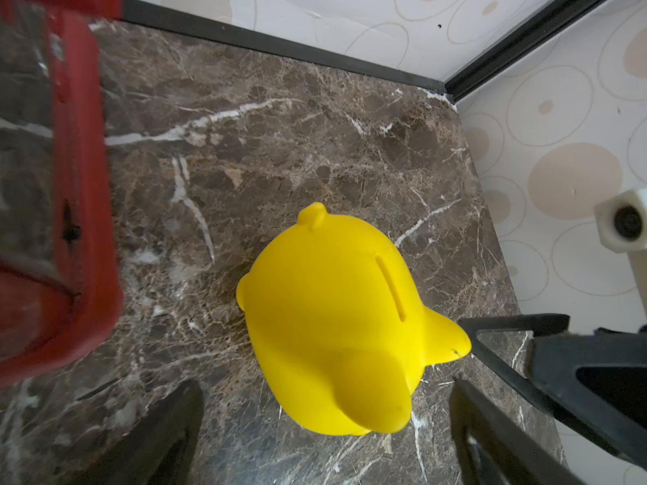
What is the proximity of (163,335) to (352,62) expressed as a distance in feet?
1.09

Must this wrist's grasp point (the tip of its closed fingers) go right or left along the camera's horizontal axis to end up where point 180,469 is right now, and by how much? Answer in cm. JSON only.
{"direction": "left", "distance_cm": 4.4}

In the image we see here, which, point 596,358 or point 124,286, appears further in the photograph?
point 124,286

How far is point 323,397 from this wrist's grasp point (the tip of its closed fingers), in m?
0.03

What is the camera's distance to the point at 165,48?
0.20 meters

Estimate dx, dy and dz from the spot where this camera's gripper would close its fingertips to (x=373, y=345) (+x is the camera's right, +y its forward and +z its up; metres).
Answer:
(0.021, 0.023, 0.008)

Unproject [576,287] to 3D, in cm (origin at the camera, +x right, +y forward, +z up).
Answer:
(39.3, 42.1, -6.6)

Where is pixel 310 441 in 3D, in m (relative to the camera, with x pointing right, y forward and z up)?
(-0.009, 0.198, -0.135)

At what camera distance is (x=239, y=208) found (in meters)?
0.20

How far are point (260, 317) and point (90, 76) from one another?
0.15 m

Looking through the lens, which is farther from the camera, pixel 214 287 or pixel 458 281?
pixel 458 281

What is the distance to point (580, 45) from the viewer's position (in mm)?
372

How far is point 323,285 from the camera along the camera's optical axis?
0.12 metres

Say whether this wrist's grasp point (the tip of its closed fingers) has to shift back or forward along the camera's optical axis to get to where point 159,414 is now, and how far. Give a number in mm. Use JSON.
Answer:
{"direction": "back", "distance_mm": 18}

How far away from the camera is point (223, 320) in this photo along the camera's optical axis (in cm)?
18.1

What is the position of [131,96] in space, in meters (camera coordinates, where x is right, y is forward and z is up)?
(-0.125, 0.178, 0.089)

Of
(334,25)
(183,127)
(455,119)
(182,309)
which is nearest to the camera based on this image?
(182,309)

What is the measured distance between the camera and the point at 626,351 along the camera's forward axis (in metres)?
0.10

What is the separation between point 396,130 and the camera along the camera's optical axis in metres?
0.34

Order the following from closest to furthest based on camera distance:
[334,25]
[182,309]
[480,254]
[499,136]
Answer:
[182,309], [334,25], [480,254], [499,136]

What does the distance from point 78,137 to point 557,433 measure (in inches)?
25.13

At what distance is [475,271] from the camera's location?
1.224 ft

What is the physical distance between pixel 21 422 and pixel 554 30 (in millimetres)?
628

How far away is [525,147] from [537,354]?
448mm

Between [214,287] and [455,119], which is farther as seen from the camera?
[455,119]

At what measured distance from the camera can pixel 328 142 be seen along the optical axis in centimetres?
26.8

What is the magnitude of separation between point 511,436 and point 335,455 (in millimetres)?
178
